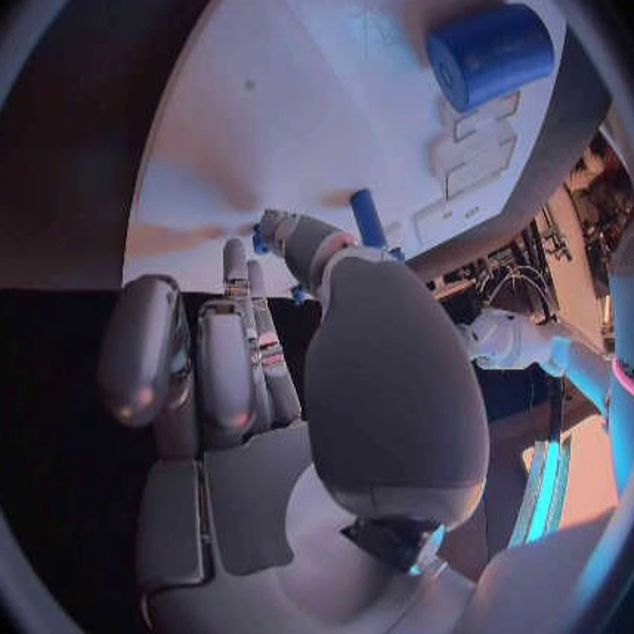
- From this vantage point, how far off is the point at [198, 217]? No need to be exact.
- 5 inches
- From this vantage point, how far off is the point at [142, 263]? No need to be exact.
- 5 inches
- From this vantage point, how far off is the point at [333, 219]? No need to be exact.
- 7 inches
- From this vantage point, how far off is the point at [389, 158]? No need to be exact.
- 5 inches
